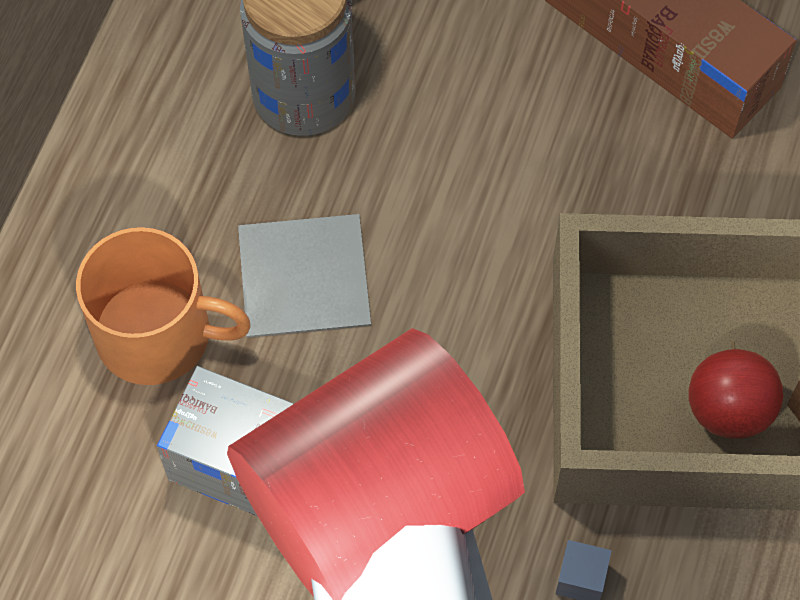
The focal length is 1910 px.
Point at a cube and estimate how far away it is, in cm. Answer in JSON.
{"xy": [583, 571], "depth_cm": 134.3}
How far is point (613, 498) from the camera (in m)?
1.385
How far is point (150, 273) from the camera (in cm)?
145.8
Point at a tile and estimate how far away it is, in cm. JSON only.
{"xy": [304, 275], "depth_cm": 147.3}
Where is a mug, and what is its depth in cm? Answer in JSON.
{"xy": [147, 299], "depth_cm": 146.4}
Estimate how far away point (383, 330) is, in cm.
145.7
